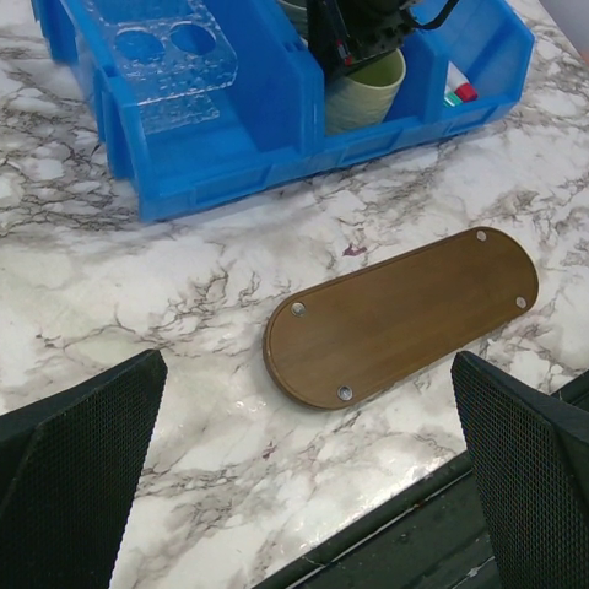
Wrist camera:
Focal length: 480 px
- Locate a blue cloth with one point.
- No blue cloth in view, so I can't say.
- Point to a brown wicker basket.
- I'd need a view that shows the brown wicker basket, and this one doesn't.
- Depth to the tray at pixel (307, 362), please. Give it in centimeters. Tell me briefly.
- It's roughly 37.5 cm from the lens.
